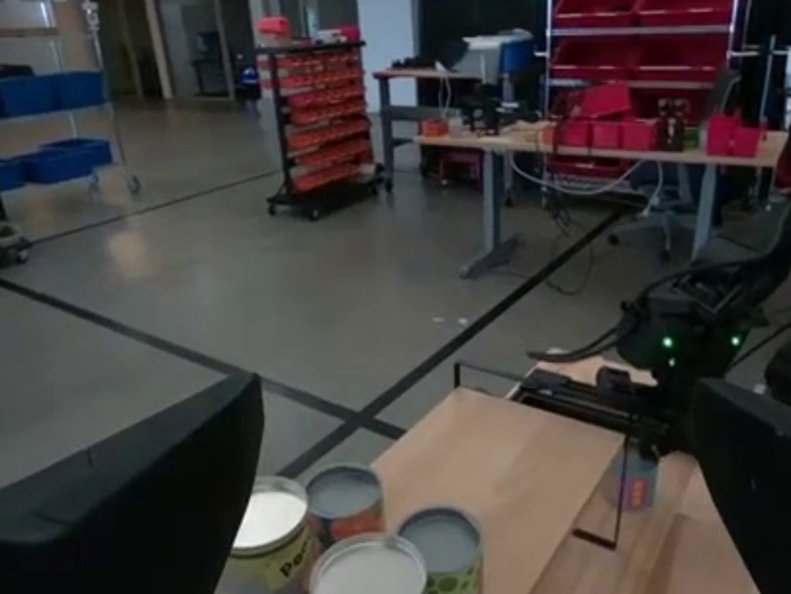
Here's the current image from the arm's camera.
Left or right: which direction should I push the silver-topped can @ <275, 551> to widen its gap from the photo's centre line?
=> left
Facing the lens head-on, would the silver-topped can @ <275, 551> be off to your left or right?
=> right
